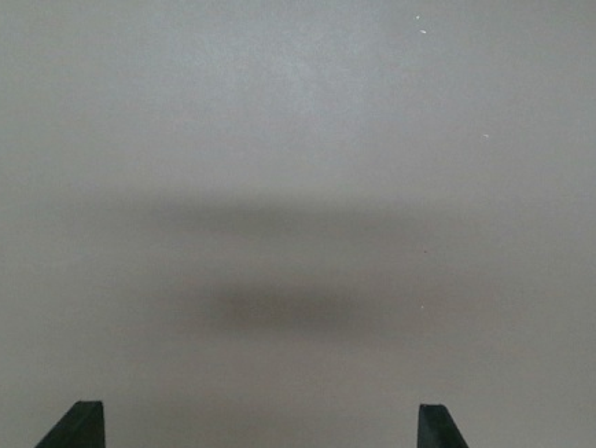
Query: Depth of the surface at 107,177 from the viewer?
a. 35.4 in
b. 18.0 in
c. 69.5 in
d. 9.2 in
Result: b
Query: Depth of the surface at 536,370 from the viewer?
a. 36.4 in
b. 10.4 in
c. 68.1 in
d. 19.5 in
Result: d
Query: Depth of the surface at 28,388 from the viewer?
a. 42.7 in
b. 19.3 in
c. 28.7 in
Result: b
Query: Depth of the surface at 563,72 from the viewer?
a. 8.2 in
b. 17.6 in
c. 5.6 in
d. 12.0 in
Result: b
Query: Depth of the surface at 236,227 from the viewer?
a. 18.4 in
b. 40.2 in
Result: a
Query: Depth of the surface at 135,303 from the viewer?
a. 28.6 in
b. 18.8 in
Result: b
